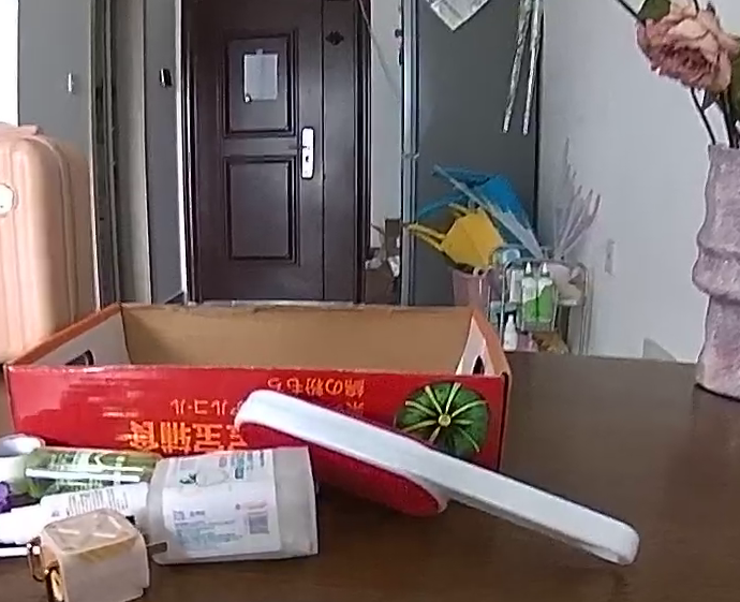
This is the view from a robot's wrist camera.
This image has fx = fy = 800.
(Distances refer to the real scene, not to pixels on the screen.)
d(the point at 718,396, the point at 300,243) ... 4.47 m
farther of the point at 126,77 and the point at 718,396 ... the point at 126,77
depth at the point at 300,243 ... 5.10 m
depth margin the point at 353,85 over the point at 61,121 ... 1.64 m
the point at 393,552 camera distance ... 0.40 m
the point at 121,490 depth (from camera) ... 0.40 m
